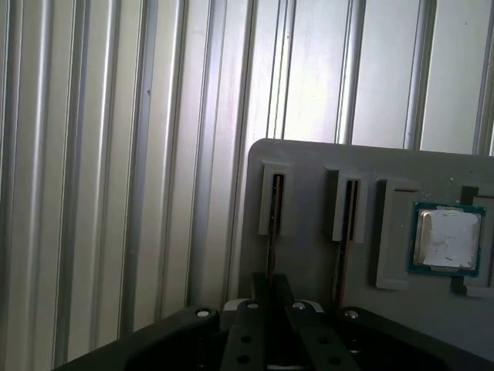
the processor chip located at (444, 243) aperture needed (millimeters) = 34
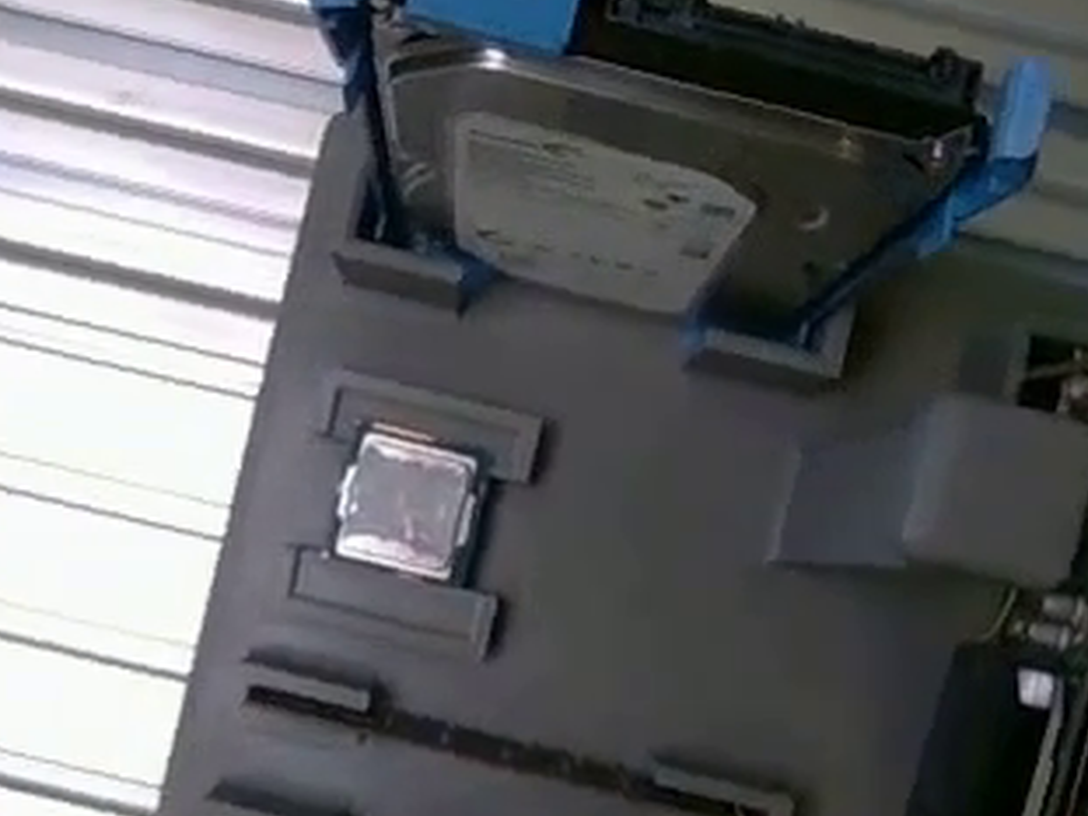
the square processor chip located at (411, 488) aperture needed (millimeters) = 35
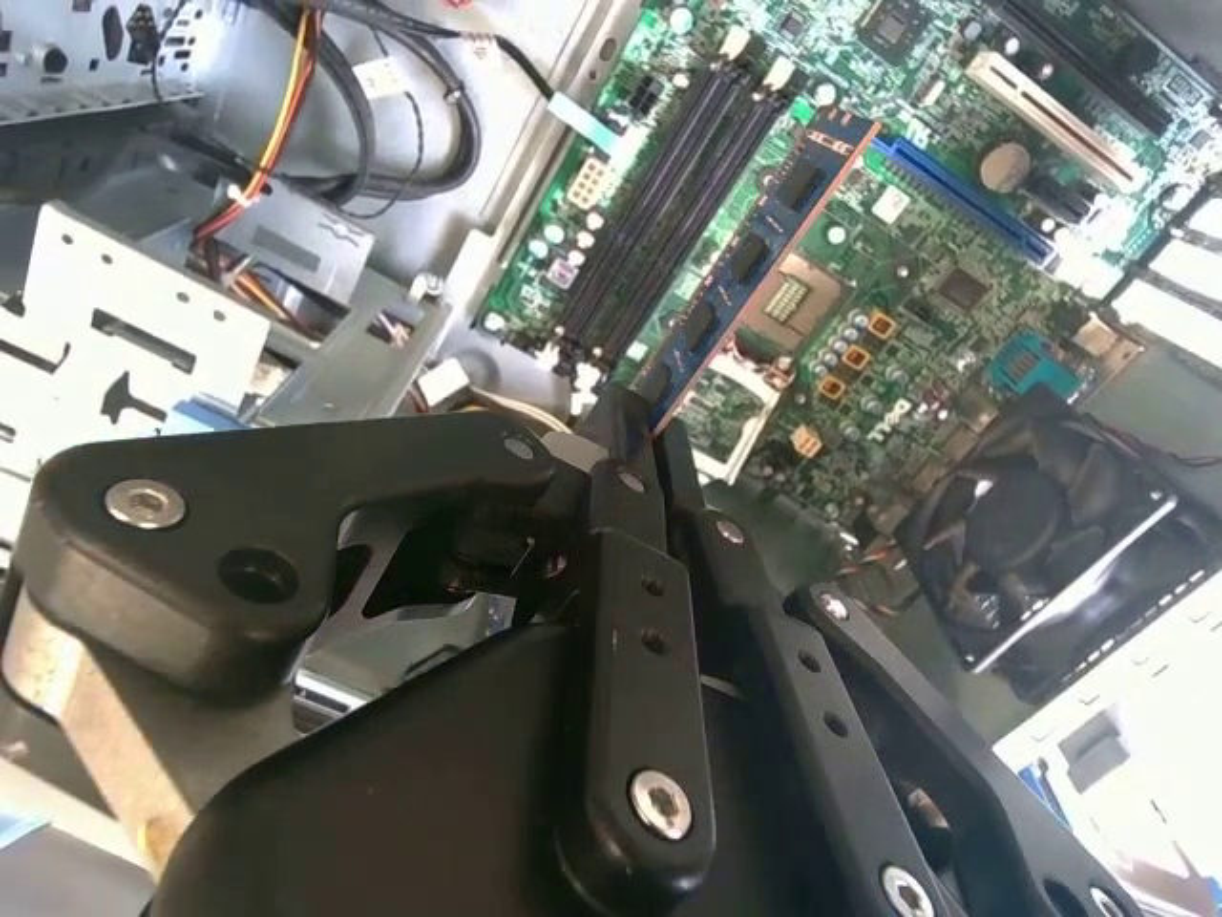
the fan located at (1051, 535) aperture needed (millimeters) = 92
